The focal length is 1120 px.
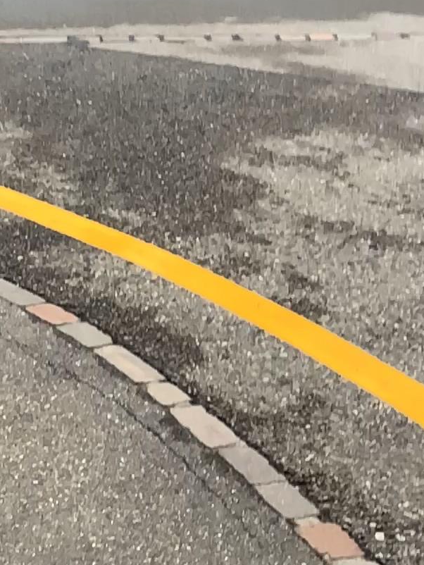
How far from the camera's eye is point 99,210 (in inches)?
168

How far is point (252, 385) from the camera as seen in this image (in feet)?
10.4

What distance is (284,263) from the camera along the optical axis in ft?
12.9

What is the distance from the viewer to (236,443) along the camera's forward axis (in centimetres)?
289

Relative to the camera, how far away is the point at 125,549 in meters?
2.48

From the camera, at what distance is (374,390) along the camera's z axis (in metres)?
3.19

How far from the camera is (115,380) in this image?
123 inches
